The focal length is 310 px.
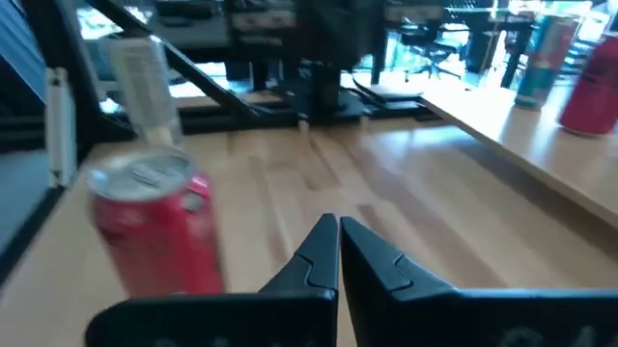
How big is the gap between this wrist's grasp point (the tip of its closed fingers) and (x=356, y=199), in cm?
25.9

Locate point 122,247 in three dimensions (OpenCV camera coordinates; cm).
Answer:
(-10.5, 4.0, 17.0)

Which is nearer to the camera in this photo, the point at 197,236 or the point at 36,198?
the point at 197,236

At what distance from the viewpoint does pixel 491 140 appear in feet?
1.339

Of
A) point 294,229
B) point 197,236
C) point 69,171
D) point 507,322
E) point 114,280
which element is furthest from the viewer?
point 69,171

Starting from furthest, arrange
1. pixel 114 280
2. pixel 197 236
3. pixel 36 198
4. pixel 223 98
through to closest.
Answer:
pixel 223 98 > pixel 36 198 > pixel 114 280 > pixel 197 236

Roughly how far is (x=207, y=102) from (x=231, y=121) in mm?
112

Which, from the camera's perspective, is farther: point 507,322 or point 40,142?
point 40,142

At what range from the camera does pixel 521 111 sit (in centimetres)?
49.1

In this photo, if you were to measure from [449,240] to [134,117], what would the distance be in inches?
15.51

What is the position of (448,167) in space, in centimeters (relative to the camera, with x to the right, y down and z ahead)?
(18.5, -1.1, 43.2)

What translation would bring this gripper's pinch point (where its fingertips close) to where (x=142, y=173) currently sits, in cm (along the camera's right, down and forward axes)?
(-10.7, -2.0, 6.6)

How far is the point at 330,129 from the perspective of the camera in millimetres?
521

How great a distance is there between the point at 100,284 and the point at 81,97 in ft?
0.940

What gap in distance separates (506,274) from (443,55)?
3.670 meters

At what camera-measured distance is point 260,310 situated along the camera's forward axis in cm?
3.4

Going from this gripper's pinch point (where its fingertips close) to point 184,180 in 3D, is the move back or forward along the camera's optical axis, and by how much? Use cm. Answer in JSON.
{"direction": "forward", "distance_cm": 6.4}

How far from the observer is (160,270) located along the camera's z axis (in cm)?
18.2

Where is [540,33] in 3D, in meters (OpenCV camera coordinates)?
(0.332, -0.210, 0.456)

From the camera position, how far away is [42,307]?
23.7 centimetres

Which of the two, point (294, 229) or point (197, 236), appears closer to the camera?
point (197, 236)

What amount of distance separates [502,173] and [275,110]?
1.156ft

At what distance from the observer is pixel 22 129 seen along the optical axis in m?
0.453

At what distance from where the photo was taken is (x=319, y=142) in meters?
0.483

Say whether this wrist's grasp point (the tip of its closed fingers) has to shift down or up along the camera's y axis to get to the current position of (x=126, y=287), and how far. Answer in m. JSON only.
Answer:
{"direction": "down", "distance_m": 0.053}

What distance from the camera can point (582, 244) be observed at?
1.020 feet

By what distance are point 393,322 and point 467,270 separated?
26.3 centimetres
